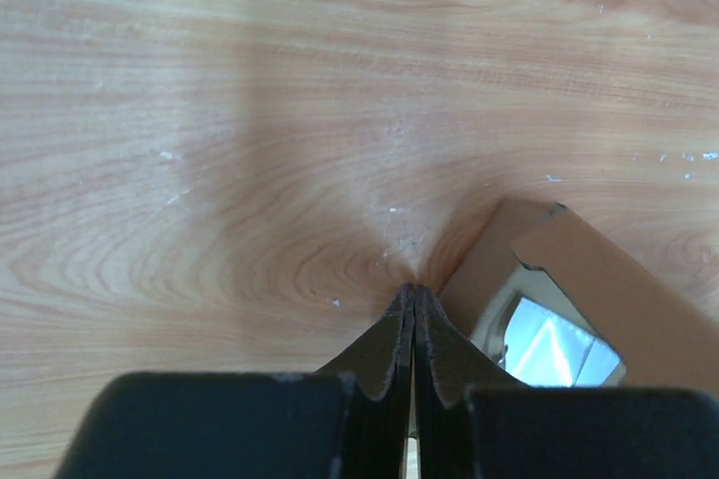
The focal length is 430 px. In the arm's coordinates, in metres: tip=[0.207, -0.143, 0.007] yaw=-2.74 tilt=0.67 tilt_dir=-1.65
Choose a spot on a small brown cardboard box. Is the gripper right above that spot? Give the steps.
Small brown cardboard box: pixel (542, 258)
Going straight down, the gripper lands at: (410, 290)
Error right in the image ≈ 0.034 m
Error up in the image ≈ 0.017 m
Image right, in the arm's axes = (cos(yaw), sin(yaw)) = (cos(-2.74), sin(-2.74)) = (-0.920, -0.391)
Image up, in the arm's axes = (-sin(yaw), cos(yaw)) = (0.391, -0.920)
Move = error right × image right + error up × image up = 0.034 × (-0.920, -0.391) + 0.017 × (0.391, -0.920) = (-0.025, -0.029) m
Goal = tip + move = (0.207, -0.143) + (-0.025, -0.029) = (0.182, -0.172) m
Length of the move = √((-0.025)² + (-0.029)²) = 0.038 m
Lined up (within 0.02 m)? 0.038 ≥ 0.02, so no
